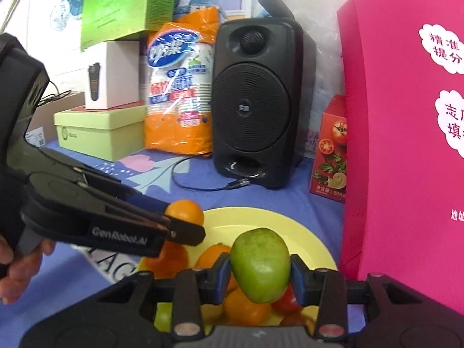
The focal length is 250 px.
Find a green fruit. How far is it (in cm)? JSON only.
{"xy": [260, 261], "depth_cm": 11.9}
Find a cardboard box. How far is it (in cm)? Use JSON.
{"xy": [328, 177], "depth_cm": 30.8}
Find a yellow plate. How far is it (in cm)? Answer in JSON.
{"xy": [225, 224], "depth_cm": 26.9}
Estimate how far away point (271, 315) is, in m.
0.182
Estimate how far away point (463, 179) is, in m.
0.167
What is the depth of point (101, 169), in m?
0.366
